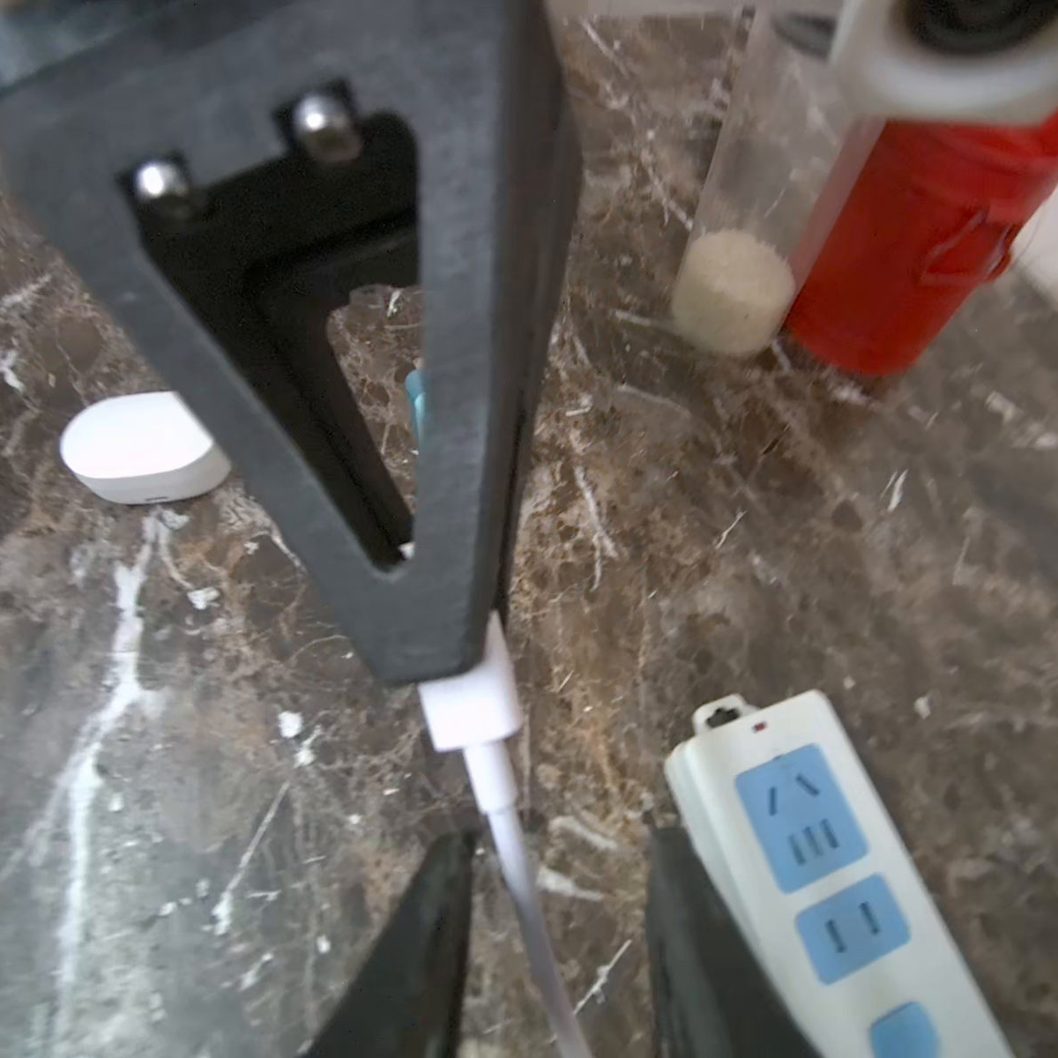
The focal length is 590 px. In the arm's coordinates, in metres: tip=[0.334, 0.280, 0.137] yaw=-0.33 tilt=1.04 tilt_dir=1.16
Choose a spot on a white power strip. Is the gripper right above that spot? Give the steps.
White power strip: pixel (792, 831)
Going straight down, the gripper lands at: (512, 898)
Error right in the image ≈ 0.087 m
Error up in the image ≈ 0.017 m
Image right, in the arm's axes = (cos(yaw), sin(yaw)) = (cos(-0.33), sin(-0.33)) = (0.946, -0.324)
Image up, in the arm's axes = (-sin(yaw), cos(yaw)) = (0.324, 0.946)
Move = error right × image right + error up × image up = 0.087 × (0.946, -0.324) + 0.017 × (0.324, 0.946) = (0.088, -0.012) m
Target = tip + move = (0.334, 0.280) + (0.088, -0.012) = (0.422, 0.268) m
Length of the move = √(0.088² + (-0.012)²) = 0.089 m
Lined up (within 0.02 m)? 0.089 ≥ 0.02, so no
